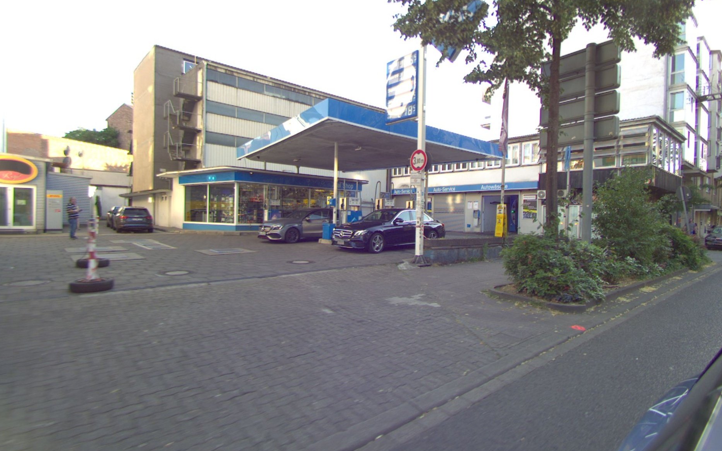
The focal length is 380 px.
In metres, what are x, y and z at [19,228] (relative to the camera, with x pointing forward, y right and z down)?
(18.44, -16.69, 0.13)

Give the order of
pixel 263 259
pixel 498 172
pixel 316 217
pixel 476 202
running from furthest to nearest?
pixel 476 202
pixel 498 172
pixel 316 217
pixel 263 259

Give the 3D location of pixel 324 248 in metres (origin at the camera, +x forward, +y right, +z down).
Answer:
(13.40, -1.29, 0.76)

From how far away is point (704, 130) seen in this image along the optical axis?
108 ft

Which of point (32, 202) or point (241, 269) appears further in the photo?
point (32, 202)

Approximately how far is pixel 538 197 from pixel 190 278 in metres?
26.2

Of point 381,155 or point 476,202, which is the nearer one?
point 381,155

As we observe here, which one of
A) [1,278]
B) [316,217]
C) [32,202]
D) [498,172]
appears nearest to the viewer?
[1,278]

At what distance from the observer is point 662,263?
36.0 ft

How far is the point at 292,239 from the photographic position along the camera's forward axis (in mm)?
15422

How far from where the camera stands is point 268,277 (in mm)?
7904

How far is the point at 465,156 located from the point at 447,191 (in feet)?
47.2

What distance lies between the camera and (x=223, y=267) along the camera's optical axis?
901cm

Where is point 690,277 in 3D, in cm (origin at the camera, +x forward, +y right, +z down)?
(1040, 877, 132)

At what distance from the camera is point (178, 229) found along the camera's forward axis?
883 inches

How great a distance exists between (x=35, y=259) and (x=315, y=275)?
7.20m

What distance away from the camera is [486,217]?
107 feet

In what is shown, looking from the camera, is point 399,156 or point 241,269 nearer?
point 241,269

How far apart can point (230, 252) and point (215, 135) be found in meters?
17.2

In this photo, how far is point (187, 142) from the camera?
2724 centimetres

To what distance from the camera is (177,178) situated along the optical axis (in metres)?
24.0

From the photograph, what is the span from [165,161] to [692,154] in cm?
4035

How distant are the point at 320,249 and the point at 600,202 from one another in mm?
8517
